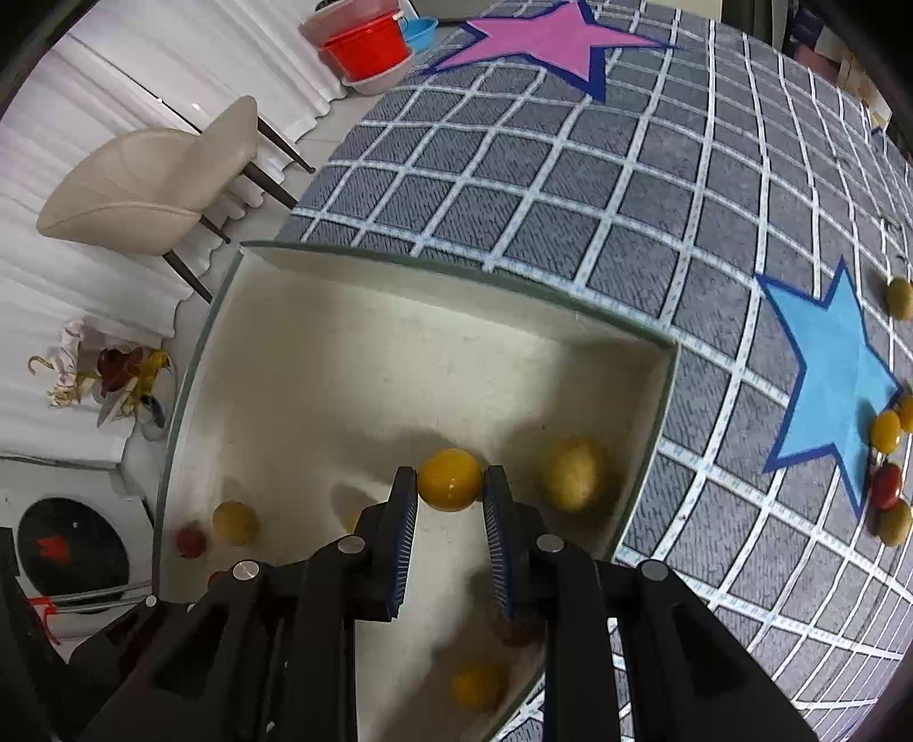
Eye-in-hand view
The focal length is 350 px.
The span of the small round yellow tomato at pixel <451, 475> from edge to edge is 0.022 metres.
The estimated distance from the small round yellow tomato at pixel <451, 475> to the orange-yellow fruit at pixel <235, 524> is 0.119 metres.
